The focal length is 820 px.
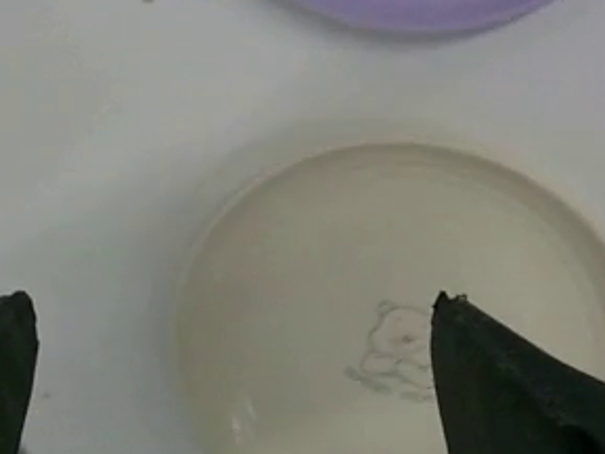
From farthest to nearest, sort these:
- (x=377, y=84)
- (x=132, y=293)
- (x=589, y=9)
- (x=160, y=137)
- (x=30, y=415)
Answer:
(x=30, y=415)
(x=132, y=293)
(x=160, y=137)
(x=377, y=84)
(x=589, y=9)

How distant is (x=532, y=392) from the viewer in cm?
9.8

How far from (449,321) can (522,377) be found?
0.035 metres

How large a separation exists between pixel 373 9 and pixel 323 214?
0.283ft

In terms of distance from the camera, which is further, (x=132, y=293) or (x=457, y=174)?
(x=132, y=293)

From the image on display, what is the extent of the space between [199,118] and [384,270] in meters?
0.101

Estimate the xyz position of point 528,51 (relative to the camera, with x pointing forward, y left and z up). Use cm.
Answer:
(30.7, -8.4, 6.5)

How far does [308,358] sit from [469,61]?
0.482 ft

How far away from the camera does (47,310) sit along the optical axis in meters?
0.393

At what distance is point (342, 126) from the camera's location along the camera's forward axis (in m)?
0.332

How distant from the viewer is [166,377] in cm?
38.9

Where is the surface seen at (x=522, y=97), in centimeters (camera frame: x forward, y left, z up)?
(31.3, -8.3, 4.9)

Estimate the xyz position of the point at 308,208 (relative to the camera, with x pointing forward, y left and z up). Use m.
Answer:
(0.346, -0.002, 0.008)

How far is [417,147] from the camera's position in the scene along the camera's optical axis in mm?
326

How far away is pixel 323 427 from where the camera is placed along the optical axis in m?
0.378

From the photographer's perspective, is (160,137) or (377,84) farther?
(160,137)

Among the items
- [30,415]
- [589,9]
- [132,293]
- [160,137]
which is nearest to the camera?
[589,9]

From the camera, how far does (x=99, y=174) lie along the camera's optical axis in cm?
36.3

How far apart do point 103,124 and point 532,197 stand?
0.182 meters

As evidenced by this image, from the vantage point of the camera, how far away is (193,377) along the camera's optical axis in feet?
1.260

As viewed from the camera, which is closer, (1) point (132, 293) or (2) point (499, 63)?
(2) point (499, 63)

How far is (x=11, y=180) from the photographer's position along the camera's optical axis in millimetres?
374

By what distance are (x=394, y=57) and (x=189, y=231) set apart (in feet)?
0.384
